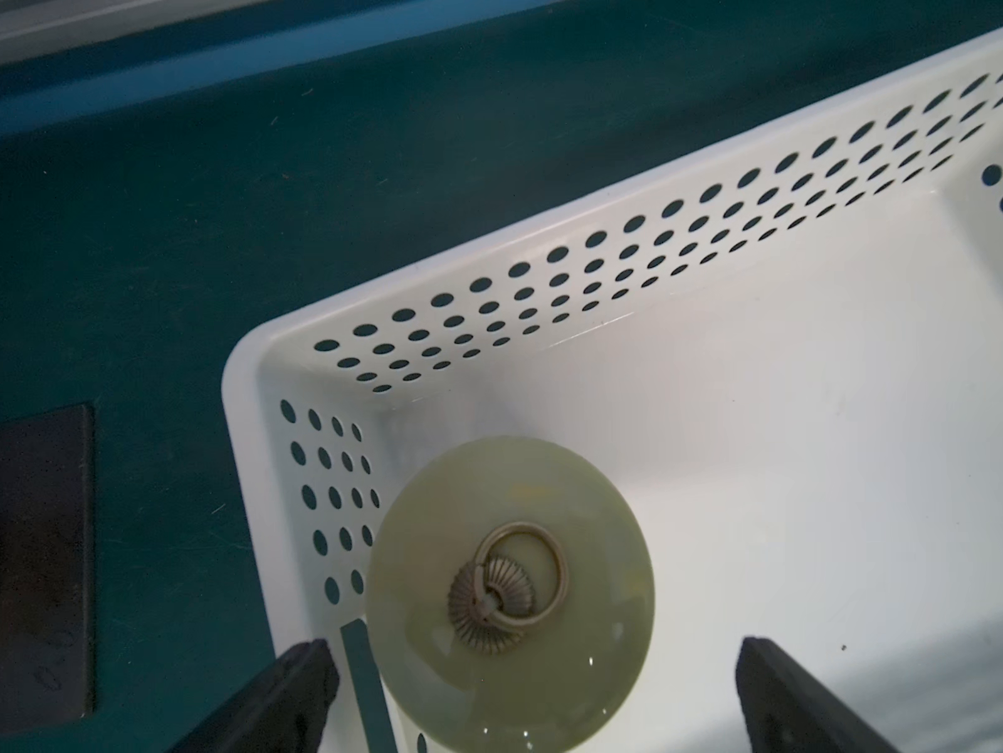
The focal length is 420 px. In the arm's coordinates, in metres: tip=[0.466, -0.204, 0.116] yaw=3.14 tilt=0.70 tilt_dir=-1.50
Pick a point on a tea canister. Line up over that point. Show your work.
Tea canister: at (510, 586)
Where the gripper would land: (538, 639)
Offset right in the image: about -0.007 m
Offset up in the image: about 0.011 m
Image right, in the arm's axes = (cos(yaw), sin(yaw)) = (cos(3.14), sin(3.14)) = (-1.000, 0.002)
Image up, in the arm's axes = (-sin(yaw), cos(yaw)) = (-0.002, -1.000)
Move = offset right * image right + offset up * image up = -0.007 * (-1.000, 0.002) + 0.011 * (-0.002, -1.000) = (0.007, -0.011) m
New position = tip + move = (0.466, -0.204) + (0.007, -0.011) = (0.473, -0.215) m
Distance to move = sqrt(0.007^2 + (-0.011)^2) = 0.013 m
Already lined up (within 0.02 m)? 0.013 < 0.02, so yes
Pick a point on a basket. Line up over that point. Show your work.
Basket: at (595, 260)
Where the gripper would land: (538, 639)
Offset right in the image: about 0.020 m
Offset up in the image: about 0.115 m
Image right, in the arm's axes = (cos(yaw), sin(yaw)) = (cos(3.14), sin(3.14)) = (-1.000, 0.002)
Image up, in the arm's axes = (-sin(yaw), cos(yaw)) = (-0.002, -1.000)
Move = offset right * image right + offset up * image up = 0.020 * (-1.000, 0.002) + 0.115 * (-0.002, -1.000) = (-0.020, -0.115) m
New position = tip + move = (0.466, -0.204) + (-0.020, -0.115) = (0.446, -0.319) m
Distance to move = sqrt((-0.020)^2 + (-0.115)^2) = 0.117 m
Already lined up (within 0.02 m)? 0.117 >= 0.02, so no
